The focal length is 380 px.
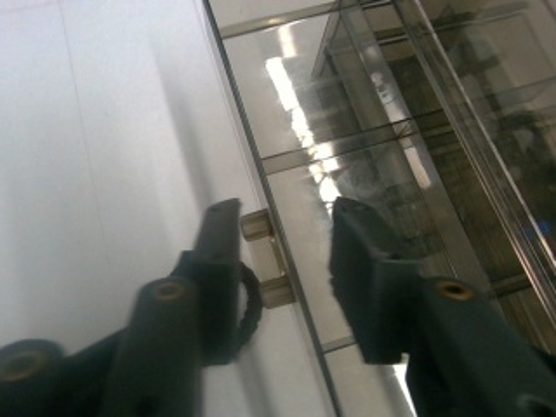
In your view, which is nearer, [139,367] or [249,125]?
[139,367]

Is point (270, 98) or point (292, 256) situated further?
point (270, 98)

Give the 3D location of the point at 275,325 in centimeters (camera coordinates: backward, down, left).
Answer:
(-20.7, 6.4, 0.2)

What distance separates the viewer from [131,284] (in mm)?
206

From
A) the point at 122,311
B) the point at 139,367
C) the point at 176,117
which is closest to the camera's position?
the point at 139,367

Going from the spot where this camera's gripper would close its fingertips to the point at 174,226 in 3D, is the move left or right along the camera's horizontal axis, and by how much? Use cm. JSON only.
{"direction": "left", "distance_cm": 6.2}

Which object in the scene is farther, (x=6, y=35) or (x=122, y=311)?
(x=6, y=35)

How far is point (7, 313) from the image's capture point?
0.20 metres

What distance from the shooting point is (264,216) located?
0.22 m

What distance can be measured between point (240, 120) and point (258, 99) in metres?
0.02

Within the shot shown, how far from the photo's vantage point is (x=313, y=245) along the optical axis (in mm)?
222

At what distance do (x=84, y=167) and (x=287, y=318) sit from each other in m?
0.15

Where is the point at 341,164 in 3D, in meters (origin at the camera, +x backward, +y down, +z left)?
(-0.238, -0.028, -0.039)

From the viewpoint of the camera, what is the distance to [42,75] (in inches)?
9.33

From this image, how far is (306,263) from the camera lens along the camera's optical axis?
0.22 metres

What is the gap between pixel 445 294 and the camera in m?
0.07

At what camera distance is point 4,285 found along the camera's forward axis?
7.83 inches

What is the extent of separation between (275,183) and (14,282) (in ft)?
0.52

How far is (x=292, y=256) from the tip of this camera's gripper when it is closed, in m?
0.11

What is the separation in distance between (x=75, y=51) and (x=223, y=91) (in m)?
0.10

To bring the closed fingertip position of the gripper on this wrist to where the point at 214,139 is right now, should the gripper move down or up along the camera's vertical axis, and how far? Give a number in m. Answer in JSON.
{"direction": "up", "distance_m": 0.052}

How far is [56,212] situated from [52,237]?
1.5 centimetres

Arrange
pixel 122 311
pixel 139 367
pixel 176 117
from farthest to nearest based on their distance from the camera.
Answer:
pixel 176 117 → pixel 122 311 → pixel 139 367

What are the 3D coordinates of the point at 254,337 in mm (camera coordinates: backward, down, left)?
(-204, 70, 13)

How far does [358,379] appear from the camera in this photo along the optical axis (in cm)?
20.3

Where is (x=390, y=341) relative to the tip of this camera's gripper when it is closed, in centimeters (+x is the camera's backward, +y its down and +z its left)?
(3.3, 1.9, -2.2)
